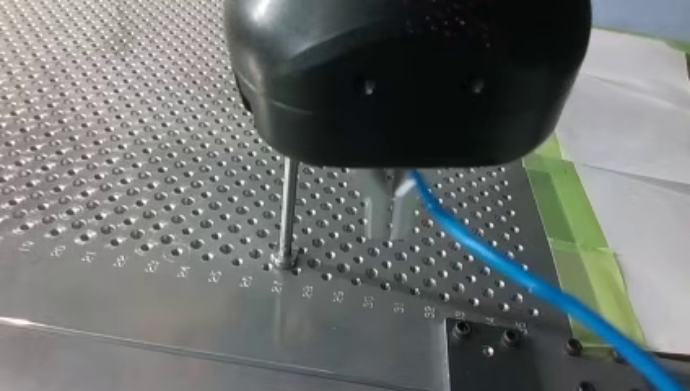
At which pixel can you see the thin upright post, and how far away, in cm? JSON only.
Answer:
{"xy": [285, 212], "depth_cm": 30.5}

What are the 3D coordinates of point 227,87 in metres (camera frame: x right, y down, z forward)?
(-0.123, -0.123, 0.493)

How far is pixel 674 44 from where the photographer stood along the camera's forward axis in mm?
813

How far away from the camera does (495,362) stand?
0.292 meters

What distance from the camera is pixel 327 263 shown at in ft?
1.111

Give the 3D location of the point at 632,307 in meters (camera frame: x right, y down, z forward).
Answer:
(0.198, 0.068, 0.349)

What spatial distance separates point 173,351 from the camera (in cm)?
27.4

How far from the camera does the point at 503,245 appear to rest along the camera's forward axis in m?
0.376

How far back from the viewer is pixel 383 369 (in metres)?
0.284

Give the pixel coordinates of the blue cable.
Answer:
(510, 266)

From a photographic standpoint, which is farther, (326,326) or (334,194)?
(334,194)

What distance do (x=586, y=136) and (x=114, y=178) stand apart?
1.499 ft

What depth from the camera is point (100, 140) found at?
404 millimetres

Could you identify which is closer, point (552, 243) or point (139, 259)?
point (139, 259)

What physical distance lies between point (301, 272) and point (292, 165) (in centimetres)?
8.4

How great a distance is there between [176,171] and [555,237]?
0.303 meters

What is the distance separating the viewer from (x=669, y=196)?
0.465 metres

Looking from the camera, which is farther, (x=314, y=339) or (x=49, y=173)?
(x=49, y=173)

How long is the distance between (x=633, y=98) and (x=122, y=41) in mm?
621
